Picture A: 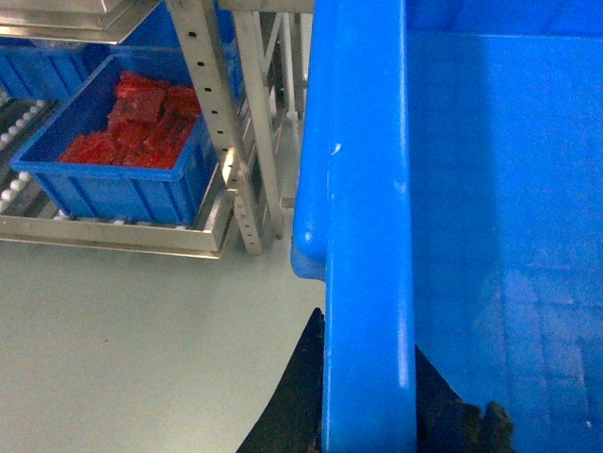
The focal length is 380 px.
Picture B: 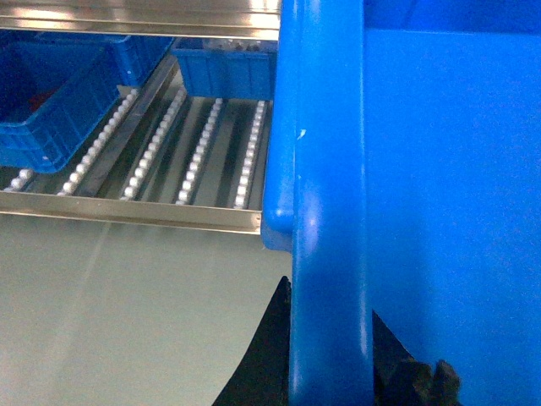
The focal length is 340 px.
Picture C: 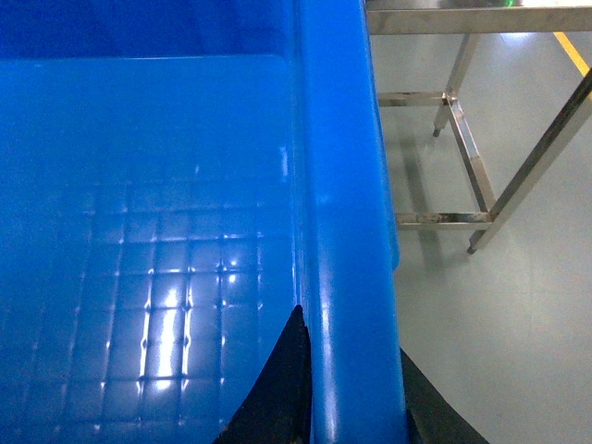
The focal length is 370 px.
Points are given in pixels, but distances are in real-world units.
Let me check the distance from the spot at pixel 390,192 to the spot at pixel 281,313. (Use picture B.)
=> 180mm
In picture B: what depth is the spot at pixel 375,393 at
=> 64mm
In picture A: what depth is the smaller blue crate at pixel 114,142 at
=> 940mm
